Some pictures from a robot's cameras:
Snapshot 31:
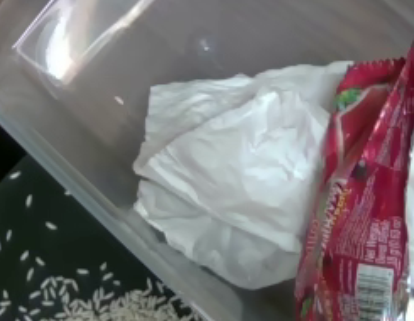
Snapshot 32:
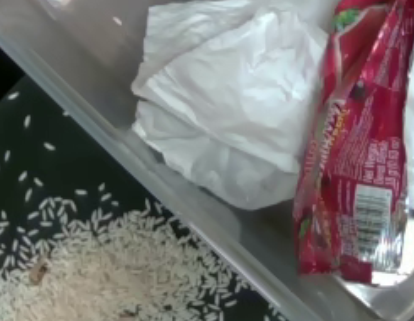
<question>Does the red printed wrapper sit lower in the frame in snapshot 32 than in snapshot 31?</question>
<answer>No</answer>
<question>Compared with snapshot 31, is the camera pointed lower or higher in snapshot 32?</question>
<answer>Lower</answer>
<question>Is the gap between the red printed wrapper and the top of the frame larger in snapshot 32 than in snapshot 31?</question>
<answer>No</answer>
